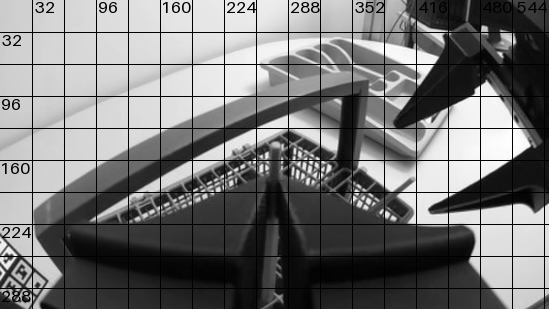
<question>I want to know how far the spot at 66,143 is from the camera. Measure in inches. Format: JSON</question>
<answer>{"estimate_in": 17.0}</answer>
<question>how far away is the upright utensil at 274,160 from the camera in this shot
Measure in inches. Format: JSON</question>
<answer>{"estimate_in": 4.2}</answer>
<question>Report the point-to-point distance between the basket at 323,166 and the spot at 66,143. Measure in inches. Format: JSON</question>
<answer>{"estimate_in": 18.6}</answer>
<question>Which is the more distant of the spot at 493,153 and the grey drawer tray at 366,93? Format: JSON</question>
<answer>{"estimate": "spot at 493,153"}</answer>
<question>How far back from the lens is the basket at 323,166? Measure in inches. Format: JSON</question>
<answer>{"estimate_in": 9.9}</answer>
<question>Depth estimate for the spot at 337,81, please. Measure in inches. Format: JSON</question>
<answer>{"estimate_in": 6.2}</answer>
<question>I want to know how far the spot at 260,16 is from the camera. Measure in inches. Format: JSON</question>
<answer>{"estimate_in": 30.8}</answer>
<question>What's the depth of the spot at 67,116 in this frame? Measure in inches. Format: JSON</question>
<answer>{"estimate_in": 20.4}</answer>
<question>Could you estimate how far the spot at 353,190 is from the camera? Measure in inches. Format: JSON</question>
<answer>{"estimate_in": 8.9}</answer>
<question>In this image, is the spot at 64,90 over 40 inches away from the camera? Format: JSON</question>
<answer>{"estimate": false}</answer>
